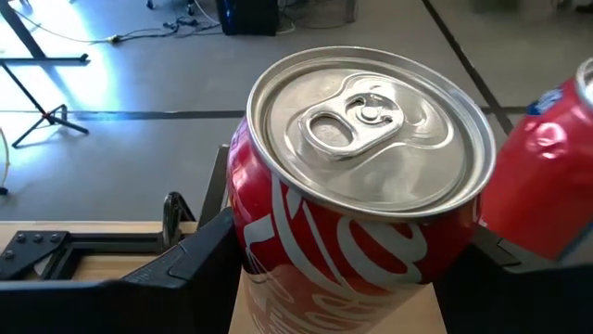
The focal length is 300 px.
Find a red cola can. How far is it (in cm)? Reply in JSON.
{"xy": [361, 154], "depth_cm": 7.4}
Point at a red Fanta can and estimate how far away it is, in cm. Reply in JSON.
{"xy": [538, 194], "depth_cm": 10.0}
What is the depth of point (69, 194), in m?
1.551
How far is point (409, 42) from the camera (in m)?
2.434
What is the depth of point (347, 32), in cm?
258.5
